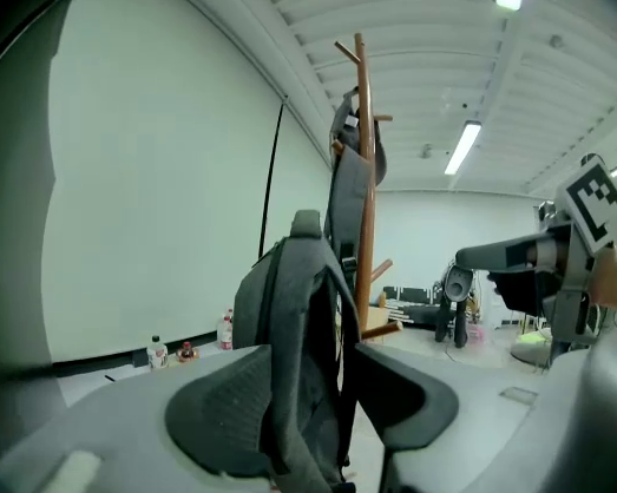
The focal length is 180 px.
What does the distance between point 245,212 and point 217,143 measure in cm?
47.8

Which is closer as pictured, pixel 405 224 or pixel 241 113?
pixel 241 113

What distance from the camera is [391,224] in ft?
11.87

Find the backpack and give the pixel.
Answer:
(301, 363)

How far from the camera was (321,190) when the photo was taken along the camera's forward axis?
2.42 meters

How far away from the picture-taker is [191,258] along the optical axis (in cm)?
85.1

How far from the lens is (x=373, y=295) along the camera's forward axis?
138.62 inches

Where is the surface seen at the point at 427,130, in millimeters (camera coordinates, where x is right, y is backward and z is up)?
(1711, -2088, 1721)

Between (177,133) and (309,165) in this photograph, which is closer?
(177,133)

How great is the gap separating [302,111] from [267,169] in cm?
89.0

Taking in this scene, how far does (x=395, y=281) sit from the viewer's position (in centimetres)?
342.4

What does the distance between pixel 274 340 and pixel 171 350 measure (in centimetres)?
110.9

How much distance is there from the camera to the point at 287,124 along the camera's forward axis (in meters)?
1.56

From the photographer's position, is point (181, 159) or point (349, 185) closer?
point (349, 185)

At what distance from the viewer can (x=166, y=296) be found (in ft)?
2.38

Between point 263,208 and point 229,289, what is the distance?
66.0 cm

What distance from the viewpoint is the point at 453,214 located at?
3205 mm

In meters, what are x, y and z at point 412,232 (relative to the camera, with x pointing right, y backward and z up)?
(2.177, -3.451, 0.313)
